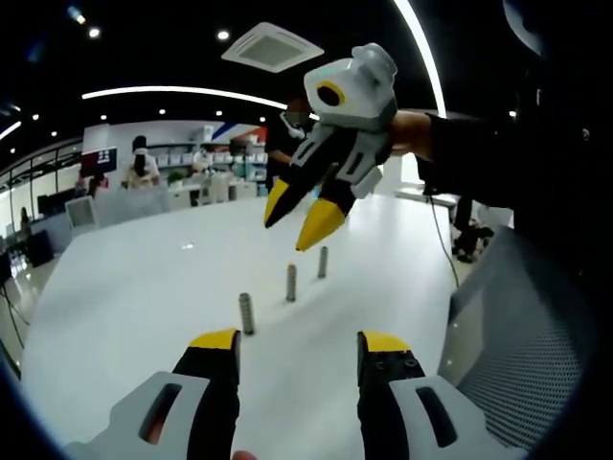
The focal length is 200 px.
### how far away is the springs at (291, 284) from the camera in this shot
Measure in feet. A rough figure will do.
roughly 1ft

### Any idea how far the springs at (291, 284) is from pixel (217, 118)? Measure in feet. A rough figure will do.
roughly 17ft

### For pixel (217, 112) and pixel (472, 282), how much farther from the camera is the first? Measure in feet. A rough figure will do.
roughly 12ft

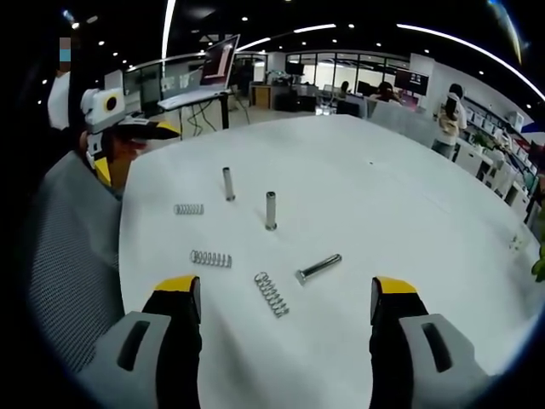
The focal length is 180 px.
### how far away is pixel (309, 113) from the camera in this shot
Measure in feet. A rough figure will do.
roughly 14ft

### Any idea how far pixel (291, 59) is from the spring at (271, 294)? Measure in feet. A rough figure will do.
roughly 21ft

